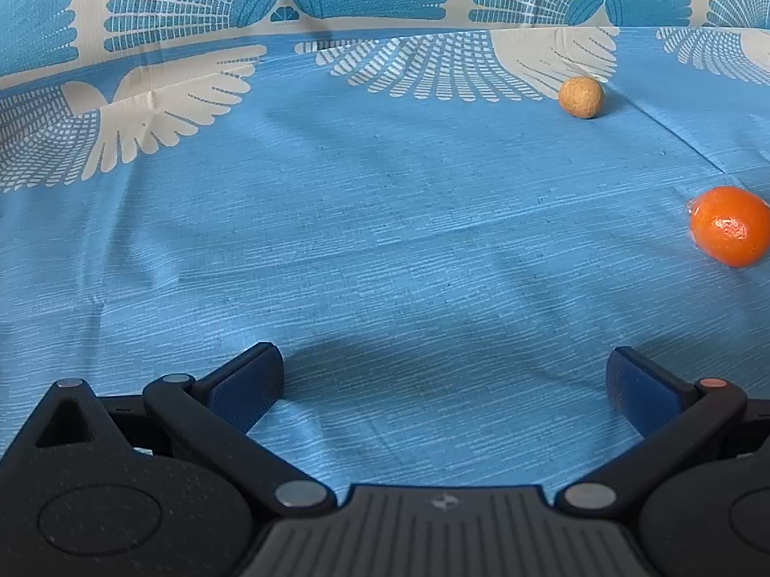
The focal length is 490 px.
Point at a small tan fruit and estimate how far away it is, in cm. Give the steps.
Pixel: (580, 96)
Endpoints: (557, 97), (604, 97)
Size in pixels = 604 - 557 = 47 px
True size ≈ 2.9 cm
Distance = focal length * true size / size in pixels = 490 * 2.9 / 47 = 30.2 cm
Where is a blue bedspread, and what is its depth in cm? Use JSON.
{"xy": [397, 241], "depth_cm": 19.6}
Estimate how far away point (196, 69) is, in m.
0.316
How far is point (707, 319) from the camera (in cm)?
16.7
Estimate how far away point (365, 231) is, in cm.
20.1
